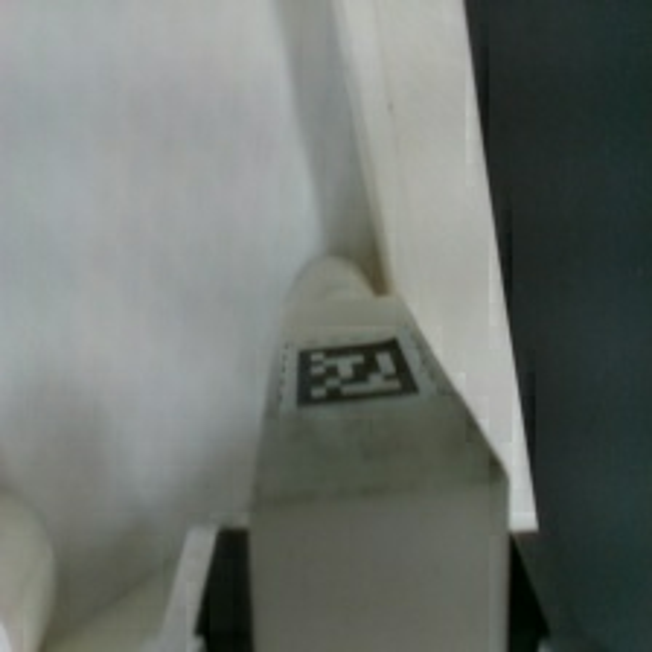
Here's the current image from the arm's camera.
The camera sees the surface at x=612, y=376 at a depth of sixteen centimetres.
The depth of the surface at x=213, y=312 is fourteen centimetres.
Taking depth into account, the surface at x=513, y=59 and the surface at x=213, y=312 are ten centimetres apart.
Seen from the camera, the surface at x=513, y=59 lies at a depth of fourteen centimetres.
